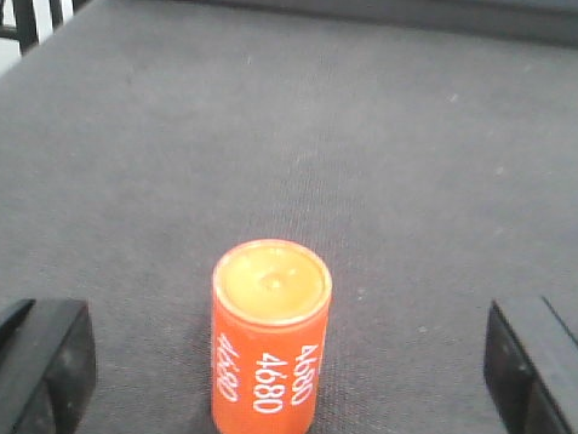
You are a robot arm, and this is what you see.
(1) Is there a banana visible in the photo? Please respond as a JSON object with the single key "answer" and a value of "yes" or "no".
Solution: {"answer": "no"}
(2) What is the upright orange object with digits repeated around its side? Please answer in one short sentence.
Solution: It is a cylinder marked 4680, resembling a battery cell.
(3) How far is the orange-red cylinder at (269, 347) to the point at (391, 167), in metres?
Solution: 0.259
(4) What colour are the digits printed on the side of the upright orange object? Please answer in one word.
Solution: White
